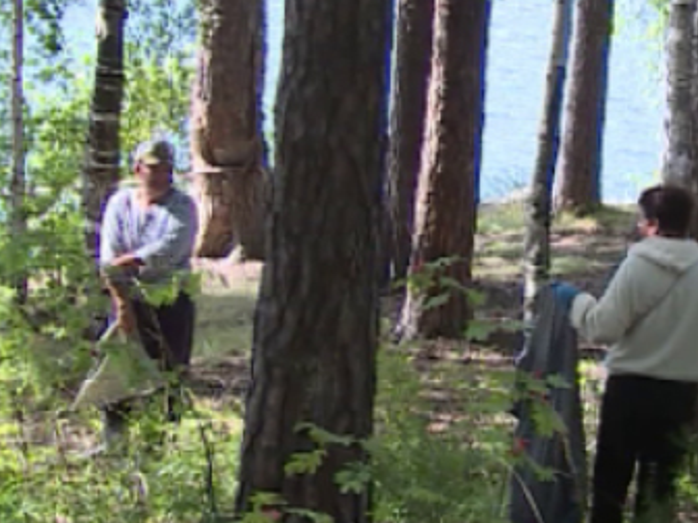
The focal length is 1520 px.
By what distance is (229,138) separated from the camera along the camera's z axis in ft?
47.8

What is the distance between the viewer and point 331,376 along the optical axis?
5654 mm

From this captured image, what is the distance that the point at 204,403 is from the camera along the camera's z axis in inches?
368

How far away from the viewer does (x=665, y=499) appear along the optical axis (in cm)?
641

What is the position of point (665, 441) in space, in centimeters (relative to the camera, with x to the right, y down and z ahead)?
(133, 76, 633)

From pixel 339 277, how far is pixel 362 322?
0.21m

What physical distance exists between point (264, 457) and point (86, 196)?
3.80m

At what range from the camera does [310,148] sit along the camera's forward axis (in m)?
5.58

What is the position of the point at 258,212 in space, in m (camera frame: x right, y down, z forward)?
(-0.85, -0.47, 15.02)

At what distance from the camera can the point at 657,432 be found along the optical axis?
6310mm

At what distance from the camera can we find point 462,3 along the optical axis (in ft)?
35.4

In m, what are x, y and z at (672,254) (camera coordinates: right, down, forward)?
(1.32, -0.03, 6.16)

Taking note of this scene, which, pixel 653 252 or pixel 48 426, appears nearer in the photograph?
pixel 653 252

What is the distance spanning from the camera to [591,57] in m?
16.6

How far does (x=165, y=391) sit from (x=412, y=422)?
1.15 meters

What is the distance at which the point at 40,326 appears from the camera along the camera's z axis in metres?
7.57

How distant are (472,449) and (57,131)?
7.89 metres

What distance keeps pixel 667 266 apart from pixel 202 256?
29.7ft

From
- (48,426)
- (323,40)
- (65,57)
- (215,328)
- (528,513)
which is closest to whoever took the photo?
(323,40)

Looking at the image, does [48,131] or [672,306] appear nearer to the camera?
[672,306]

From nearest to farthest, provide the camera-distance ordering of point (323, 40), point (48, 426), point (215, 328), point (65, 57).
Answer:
point (323, 40) → point (48, 426) → point (215, 328) → point (65, 57)

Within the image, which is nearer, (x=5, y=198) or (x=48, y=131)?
(x=5, y=198)

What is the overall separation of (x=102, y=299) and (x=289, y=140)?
203 centimetres
